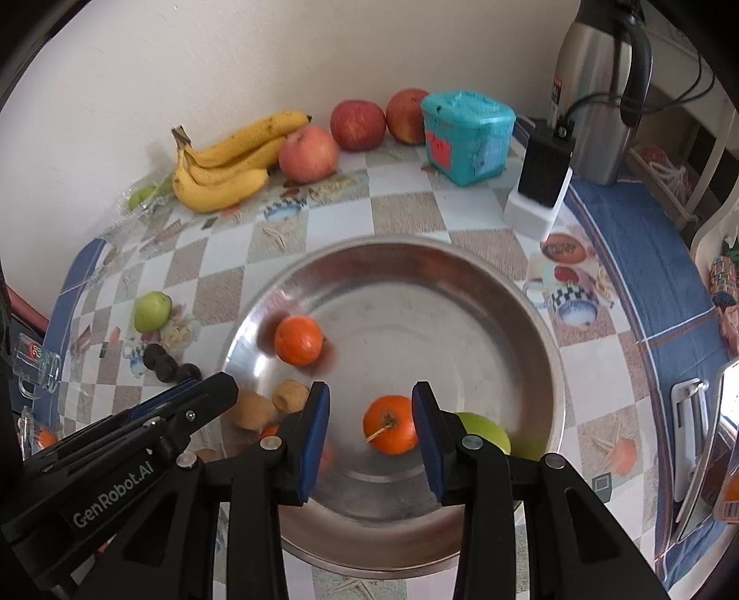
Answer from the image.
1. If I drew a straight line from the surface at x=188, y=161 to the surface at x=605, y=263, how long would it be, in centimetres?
About 55.5 centimetres
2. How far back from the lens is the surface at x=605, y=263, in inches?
About 8.0 inches
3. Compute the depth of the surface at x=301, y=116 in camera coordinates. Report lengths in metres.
About 0.299 metres
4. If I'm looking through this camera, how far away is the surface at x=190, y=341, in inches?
About 9.7 inches
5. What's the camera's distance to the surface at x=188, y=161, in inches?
About 12.6 inches
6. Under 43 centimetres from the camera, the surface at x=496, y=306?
Yes
